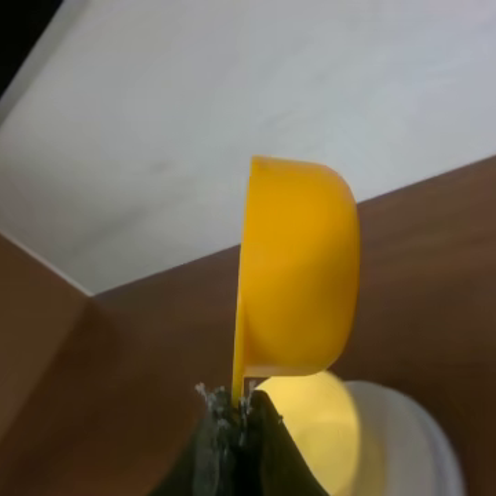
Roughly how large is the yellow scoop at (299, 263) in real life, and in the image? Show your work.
Physical size ≈ 4.9 cm
Edge pixels: (291, 375), (307, 163)
Apparent size = √((307 - 291)² + (375 - 163)²) = 213 px
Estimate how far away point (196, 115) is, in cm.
54.3
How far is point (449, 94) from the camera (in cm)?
41.7
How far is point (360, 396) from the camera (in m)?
0.31
